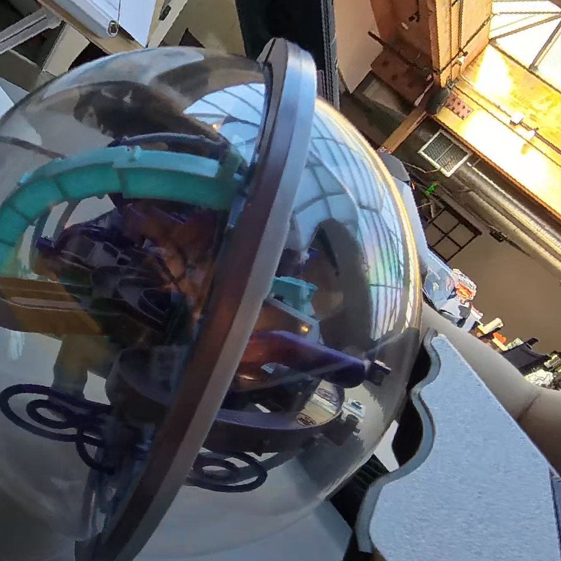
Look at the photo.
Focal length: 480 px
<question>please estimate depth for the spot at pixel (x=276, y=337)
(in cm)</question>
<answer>approx. 9.9 cm</answer>
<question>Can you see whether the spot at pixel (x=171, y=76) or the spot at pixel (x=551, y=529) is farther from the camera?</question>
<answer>the spot at pixel (x=171, y=76)</answer>
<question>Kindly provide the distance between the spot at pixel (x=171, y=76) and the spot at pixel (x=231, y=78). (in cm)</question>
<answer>approx. 1.4 cm</answer>
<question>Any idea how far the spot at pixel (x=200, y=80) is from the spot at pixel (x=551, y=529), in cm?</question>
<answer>approx. 11.0 cm</answer>
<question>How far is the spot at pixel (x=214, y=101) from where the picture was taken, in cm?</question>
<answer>approx. 11.4 cm</answer>
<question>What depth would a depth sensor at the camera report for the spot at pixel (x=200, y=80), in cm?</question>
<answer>approx. 11.8 cm</answer>
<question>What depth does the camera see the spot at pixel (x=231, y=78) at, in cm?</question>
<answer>approx. 12.0 cm</answer>
